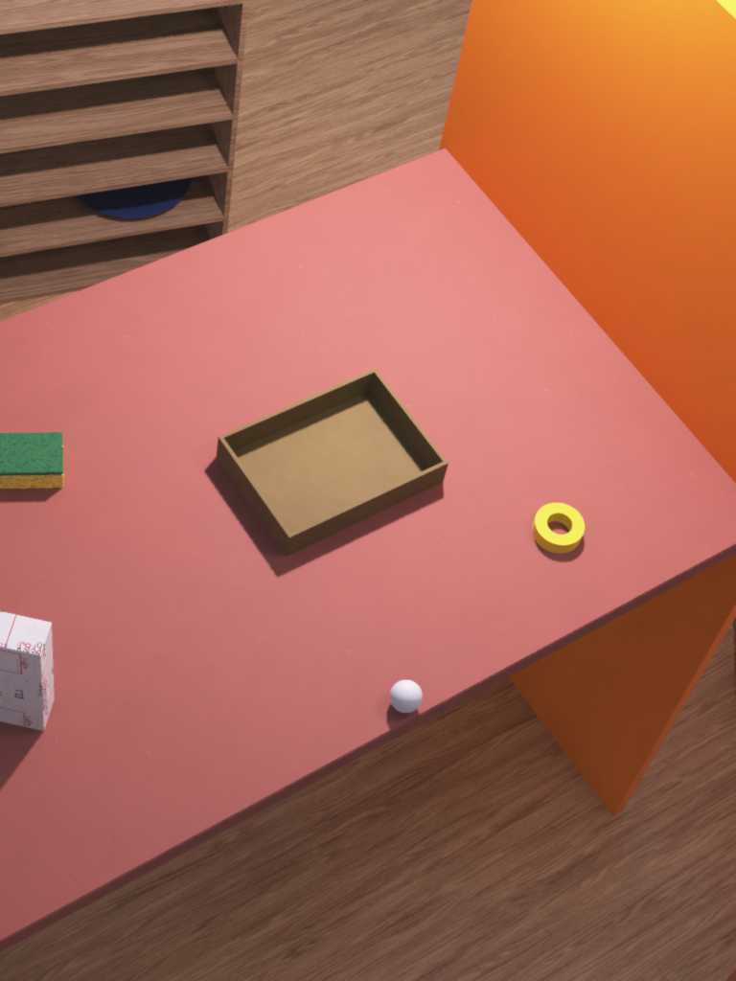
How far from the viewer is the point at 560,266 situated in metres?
2.417

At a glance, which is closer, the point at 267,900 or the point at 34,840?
the point at 34,840

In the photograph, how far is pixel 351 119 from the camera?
3.773 m

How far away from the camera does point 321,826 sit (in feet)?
9.404

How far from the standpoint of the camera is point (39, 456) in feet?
6.963

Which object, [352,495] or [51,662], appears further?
[352,495]

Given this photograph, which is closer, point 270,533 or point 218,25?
point 270,533

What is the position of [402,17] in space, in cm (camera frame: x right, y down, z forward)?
(7.7, -104.2, 397.2)

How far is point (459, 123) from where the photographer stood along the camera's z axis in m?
2.486

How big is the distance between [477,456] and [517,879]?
904 millimetres

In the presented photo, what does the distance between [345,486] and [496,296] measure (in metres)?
0.383

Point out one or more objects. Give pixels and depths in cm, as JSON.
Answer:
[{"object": "tray", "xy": [331, 461], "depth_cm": 221.0}]

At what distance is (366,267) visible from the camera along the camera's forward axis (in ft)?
7.873

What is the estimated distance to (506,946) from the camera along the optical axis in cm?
279.3

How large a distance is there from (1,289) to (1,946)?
1791 mm

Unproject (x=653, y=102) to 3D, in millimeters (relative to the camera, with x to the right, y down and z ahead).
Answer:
(333, -454, 2107)

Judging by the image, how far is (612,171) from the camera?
7.315 feet

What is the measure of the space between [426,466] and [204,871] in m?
0.907
